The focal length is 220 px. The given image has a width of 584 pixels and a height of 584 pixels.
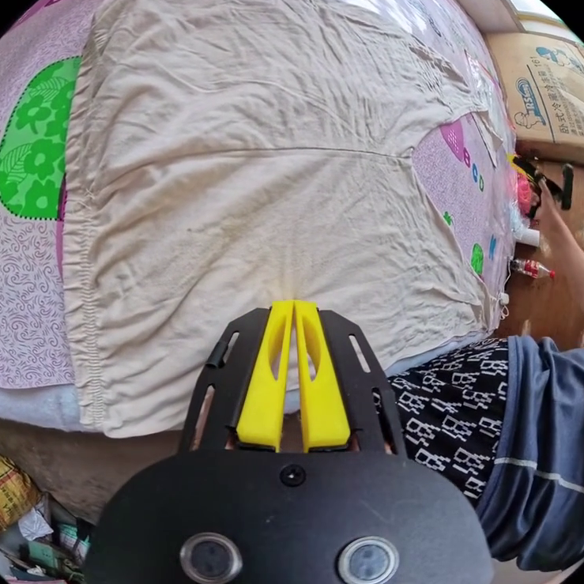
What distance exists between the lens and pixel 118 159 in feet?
0.438

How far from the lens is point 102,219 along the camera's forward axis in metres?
0.138

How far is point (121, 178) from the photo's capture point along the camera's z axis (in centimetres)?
13.8

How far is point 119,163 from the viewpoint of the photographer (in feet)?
0.441

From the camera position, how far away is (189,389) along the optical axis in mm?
207

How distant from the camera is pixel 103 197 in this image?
13.5 centimetres
